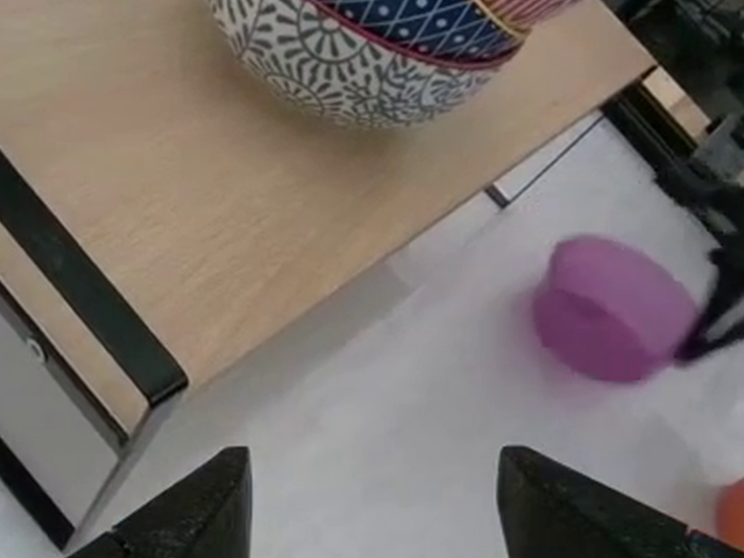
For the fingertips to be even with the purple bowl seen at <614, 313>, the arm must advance 0.359 m.
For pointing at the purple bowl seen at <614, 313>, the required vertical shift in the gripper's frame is down.
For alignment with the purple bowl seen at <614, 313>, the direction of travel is right.
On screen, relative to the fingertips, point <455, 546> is lower.
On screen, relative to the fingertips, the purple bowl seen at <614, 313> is higher.
